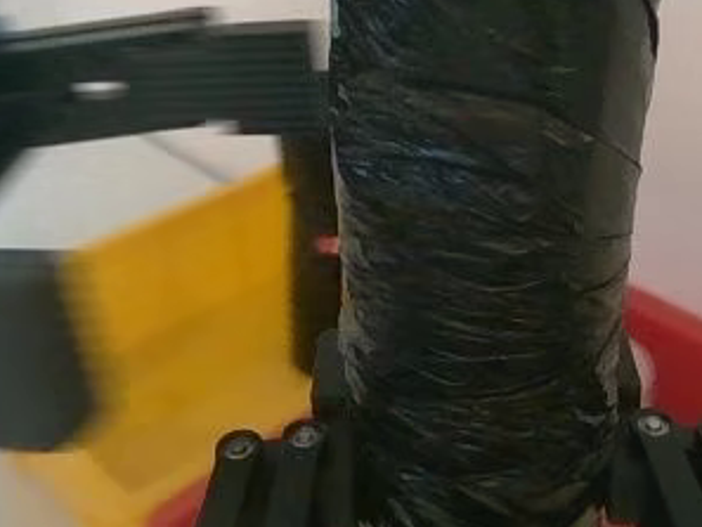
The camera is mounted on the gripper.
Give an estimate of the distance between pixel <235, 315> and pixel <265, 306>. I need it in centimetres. Around 1.8 cm
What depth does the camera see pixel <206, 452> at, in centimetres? Around 46.6 cm
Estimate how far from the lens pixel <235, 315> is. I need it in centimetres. Around 54.6 cm
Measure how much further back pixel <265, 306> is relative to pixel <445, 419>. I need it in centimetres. Around 41.5 cm
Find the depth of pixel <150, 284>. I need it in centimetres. Around 51.9 cm
